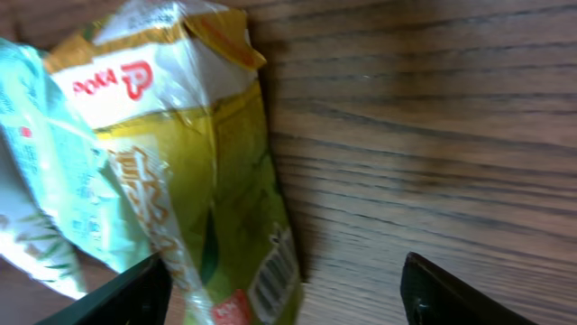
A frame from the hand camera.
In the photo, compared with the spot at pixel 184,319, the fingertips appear higher.
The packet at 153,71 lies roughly 0.069 metres from the fingertips.
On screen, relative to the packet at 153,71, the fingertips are lower.
